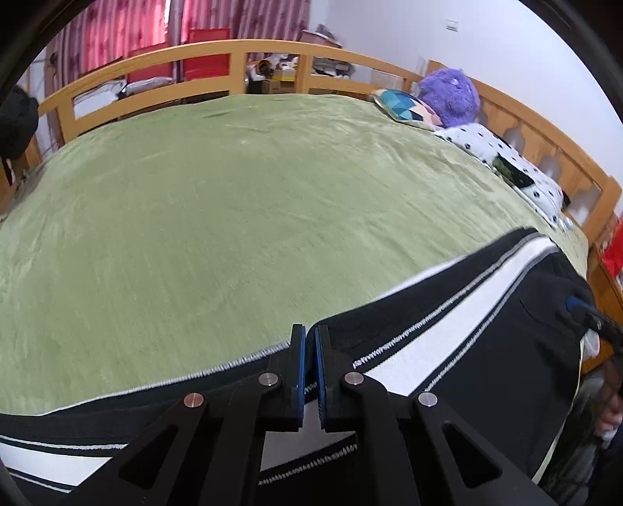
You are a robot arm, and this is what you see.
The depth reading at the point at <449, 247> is 301mm.
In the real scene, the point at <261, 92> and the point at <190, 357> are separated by 1806mm, point to point.
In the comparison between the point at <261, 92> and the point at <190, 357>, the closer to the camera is the point at <190, 357>.
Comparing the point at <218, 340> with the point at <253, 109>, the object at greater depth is the point at <253, 109>.
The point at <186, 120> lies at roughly 499mm from the camera.
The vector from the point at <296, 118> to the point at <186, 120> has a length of 309mm.
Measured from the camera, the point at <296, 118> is 564mm away.
